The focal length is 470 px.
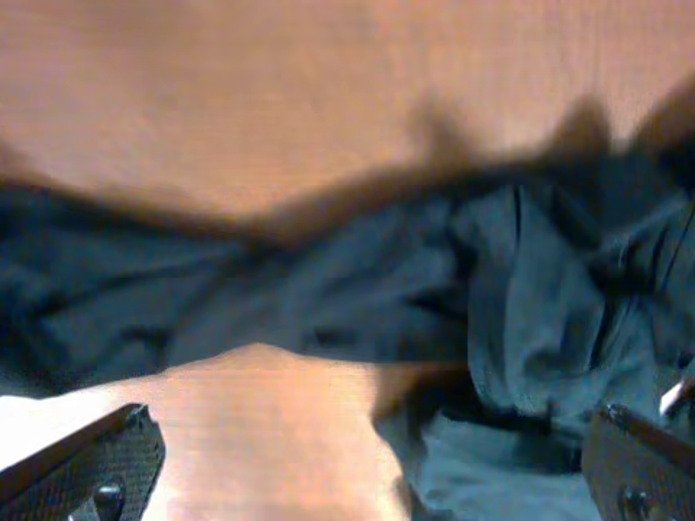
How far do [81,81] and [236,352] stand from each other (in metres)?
0.201

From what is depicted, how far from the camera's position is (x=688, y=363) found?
0.256 meters

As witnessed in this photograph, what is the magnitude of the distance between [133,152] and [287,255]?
0.400 feet

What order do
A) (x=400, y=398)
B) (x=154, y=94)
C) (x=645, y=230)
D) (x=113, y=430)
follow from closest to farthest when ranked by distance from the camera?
(x=113, y=430) → (x=645, y=230) → (x=154, y=94) → (x=400, y=398)

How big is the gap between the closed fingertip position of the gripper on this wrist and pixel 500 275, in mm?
176

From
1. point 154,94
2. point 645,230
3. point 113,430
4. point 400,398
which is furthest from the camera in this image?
point 400,398

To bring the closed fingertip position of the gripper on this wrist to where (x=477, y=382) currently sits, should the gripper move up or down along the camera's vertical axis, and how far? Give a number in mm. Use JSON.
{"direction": "down", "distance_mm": 35}

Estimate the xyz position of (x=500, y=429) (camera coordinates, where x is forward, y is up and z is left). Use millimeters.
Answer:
(267, -98, -88)

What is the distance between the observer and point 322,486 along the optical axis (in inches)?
14.11

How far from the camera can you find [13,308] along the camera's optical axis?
0.305 meters

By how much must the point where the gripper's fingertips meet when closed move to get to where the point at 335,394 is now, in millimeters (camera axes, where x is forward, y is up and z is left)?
(243, -62, 13)

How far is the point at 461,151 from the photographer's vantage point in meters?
0.289

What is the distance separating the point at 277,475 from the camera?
35.9cm

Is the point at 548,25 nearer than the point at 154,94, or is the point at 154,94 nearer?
the point at 548,25

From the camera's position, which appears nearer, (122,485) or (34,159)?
(122,485)

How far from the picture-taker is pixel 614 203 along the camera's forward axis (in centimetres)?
24.7

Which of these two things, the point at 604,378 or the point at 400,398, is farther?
the point at 400,398

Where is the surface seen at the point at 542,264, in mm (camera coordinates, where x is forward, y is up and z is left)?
(248, -2, -105)

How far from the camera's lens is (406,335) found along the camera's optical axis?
0.946 feet

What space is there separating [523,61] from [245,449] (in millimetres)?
327

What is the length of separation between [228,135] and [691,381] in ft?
1.092

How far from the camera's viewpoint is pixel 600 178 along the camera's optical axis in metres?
0.256

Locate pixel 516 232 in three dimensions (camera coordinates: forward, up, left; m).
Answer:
(0.247, 0.015, -0.090)

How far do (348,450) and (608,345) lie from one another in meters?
0.199

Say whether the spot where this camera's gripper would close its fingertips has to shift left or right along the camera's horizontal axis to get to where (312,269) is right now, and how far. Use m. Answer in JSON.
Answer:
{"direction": "left", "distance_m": 0.025}

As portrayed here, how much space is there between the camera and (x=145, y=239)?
0.303m

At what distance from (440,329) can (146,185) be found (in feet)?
0.689
